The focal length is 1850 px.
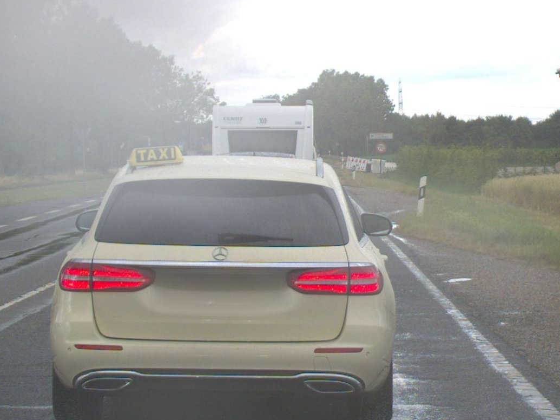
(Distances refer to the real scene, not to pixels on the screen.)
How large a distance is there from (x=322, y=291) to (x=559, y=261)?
58.2 feet

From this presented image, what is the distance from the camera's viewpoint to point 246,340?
8978mm

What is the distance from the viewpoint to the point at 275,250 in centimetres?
900

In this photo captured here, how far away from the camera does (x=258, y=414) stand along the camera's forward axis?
8.92m

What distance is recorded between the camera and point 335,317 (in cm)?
901

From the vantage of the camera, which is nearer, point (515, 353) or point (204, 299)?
point (204, 299)

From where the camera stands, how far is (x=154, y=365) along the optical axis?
8926 mm

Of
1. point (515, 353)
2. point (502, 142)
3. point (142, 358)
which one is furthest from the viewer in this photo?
point (502, 142)

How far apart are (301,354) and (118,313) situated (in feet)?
2.97

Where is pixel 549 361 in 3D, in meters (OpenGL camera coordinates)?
(2.03, -1.13, -13.98)

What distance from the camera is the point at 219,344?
8980mm

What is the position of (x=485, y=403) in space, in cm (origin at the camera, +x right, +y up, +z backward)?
(124, -116, -1122)

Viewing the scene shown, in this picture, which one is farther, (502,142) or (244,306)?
(502,142)

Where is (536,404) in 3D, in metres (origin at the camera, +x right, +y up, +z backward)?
(1.54, -1.16, -11.12)

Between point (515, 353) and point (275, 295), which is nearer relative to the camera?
point (275, 295)

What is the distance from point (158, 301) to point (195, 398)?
0.50 meters

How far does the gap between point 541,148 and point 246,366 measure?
62.8 m

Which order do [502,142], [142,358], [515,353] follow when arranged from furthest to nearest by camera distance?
[502,142]
[515,353]
[142,358]

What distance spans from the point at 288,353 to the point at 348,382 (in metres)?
0.32

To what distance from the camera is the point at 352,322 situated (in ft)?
29.5

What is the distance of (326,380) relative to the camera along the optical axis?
8.93 meters

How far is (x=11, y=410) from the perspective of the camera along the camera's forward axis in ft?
36.0

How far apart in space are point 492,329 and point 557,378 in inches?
121
